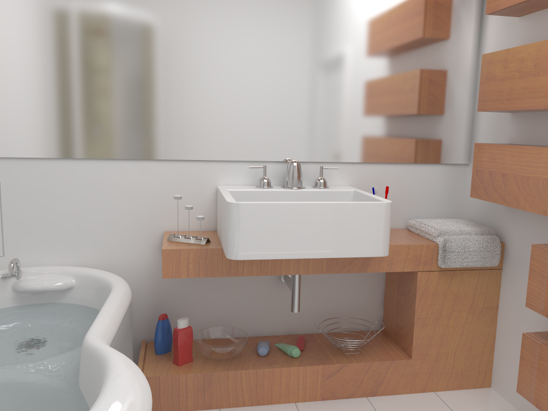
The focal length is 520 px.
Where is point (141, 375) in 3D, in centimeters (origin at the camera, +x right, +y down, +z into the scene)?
(-31, 40, 122)

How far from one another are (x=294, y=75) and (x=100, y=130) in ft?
2.99

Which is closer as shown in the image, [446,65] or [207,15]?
[207,15]

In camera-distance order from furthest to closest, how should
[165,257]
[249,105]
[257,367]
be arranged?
[249,105], [257,367], [165,257]

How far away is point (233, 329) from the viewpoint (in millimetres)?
2466

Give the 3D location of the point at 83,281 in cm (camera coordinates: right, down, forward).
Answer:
(-82, 33, 224)

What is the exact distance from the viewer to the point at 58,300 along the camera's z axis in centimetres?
226

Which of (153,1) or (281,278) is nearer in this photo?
(153,1)

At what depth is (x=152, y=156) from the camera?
2361 mm

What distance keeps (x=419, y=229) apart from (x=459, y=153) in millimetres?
475

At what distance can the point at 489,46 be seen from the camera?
2482 mm

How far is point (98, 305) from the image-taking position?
2173 mm

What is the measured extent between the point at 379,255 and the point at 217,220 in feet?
2.50

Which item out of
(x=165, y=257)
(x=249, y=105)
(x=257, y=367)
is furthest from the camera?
(x=249, y=105)

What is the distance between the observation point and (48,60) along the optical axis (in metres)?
2.22

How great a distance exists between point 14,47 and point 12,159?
0.47 metres

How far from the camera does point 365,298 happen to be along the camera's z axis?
8.75ft

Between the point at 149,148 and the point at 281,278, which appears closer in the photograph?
the point at 149,148

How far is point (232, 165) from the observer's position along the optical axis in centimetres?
244

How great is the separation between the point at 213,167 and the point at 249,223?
0.58 meters

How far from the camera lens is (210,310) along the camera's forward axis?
8.30 feet

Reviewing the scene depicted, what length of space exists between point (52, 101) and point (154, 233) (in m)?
0.72

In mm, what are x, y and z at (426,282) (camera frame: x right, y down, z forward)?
(685, 347, 2319)
